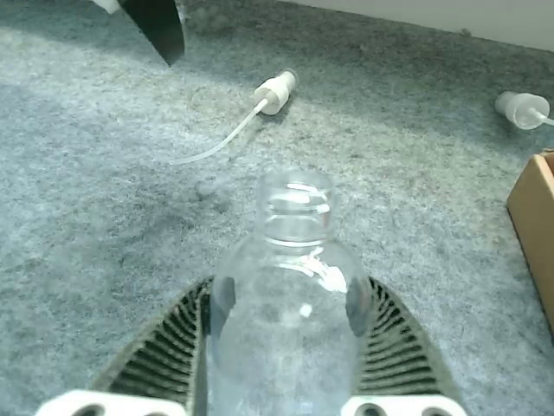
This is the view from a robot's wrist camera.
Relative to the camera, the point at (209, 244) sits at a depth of 227 mm.
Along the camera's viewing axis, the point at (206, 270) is 216 mm out.
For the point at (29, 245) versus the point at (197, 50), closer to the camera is the point at (29, 245).
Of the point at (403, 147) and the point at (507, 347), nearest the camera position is the point at (507, 347).
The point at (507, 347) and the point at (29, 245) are 262 mm apart.
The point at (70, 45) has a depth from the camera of 365 mm.
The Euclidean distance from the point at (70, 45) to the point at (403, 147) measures 318 mm.
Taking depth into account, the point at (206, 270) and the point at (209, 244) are 17 mm apart.
